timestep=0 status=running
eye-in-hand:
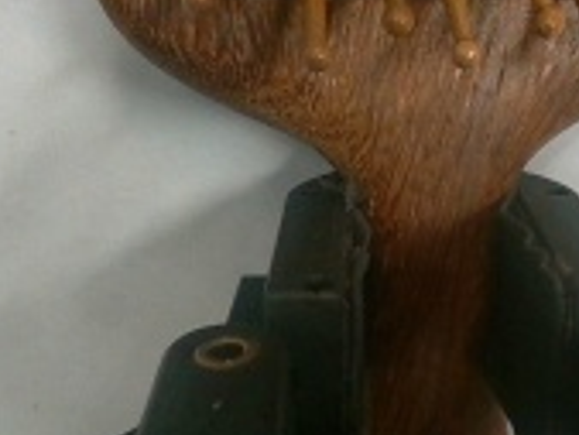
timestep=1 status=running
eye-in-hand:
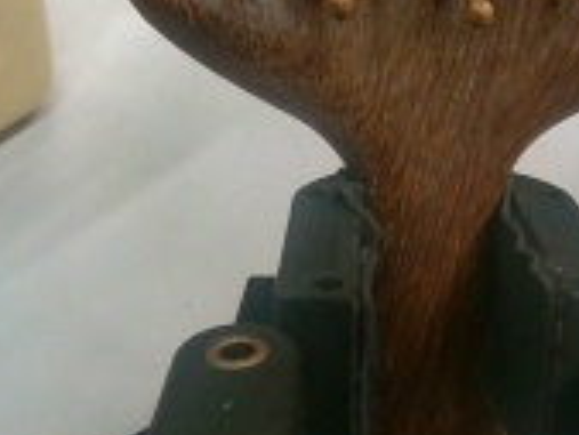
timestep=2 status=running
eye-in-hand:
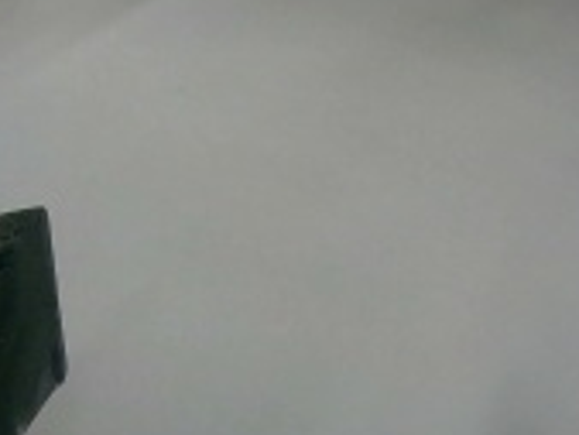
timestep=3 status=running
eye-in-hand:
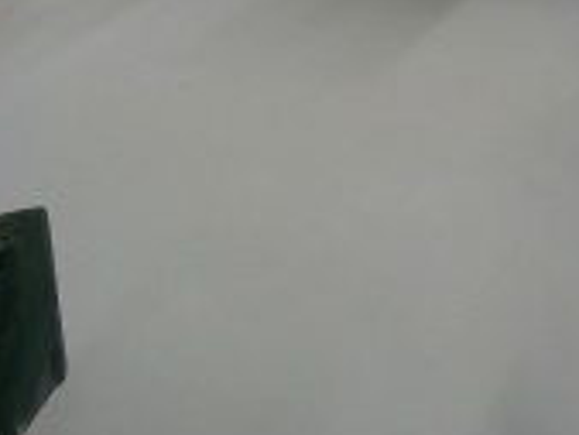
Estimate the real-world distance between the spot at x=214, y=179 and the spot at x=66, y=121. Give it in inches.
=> 1.9
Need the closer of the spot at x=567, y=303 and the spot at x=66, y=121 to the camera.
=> spot at x=567, y=303
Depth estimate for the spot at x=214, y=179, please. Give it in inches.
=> 8.2
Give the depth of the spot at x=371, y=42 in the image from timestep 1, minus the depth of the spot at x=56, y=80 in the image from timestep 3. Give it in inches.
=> -5.7
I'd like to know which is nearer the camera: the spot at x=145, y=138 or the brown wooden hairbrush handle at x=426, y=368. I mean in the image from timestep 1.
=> brown wooden hairbrush handle at x=426, y=368
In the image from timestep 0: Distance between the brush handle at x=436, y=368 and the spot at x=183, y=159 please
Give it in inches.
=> 1.8
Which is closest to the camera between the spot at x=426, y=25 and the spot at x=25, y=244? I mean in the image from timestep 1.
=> spot at x=426, y=25
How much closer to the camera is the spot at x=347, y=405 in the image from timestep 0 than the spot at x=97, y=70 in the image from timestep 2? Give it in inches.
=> 6.7
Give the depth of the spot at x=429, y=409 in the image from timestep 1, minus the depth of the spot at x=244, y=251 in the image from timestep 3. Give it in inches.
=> -4.0
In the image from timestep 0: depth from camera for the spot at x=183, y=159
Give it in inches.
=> 4.1
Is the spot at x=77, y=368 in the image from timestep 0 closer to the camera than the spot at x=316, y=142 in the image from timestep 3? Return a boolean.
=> True
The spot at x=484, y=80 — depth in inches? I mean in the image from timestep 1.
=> 3.6
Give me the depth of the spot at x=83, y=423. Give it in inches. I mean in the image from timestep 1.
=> 7.4
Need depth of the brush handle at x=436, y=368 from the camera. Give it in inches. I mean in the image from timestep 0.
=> 3.4
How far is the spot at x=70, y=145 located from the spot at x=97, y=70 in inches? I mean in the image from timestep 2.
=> 1.4
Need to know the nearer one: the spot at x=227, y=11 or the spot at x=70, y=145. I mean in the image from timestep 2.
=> spot at x=70, y=145
